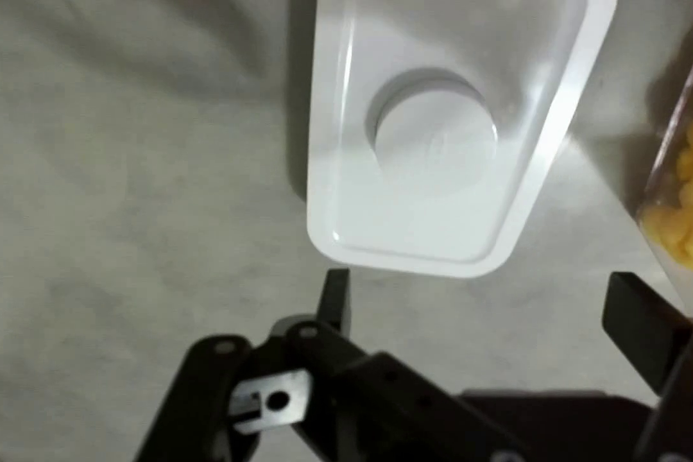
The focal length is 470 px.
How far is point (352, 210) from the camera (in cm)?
26.3
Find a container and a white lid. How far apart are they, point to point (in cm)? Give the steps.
Container: at (678, 116), depth ~ 22.5 cm
White lid: at (425, 218), depth ~ 26.5 cm
Offset across the image ~ 12.7 cm
Depth offset = 26.5 - 22.5 = 4.0 cm
Straight-line distance = sqrt(offset across the image**2 + depth offset**2) = sqrt(12.7**2 + 4.0**2) = 13.3 cm
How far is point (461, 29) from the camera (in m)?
0.204
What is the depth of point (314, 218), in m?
0.261
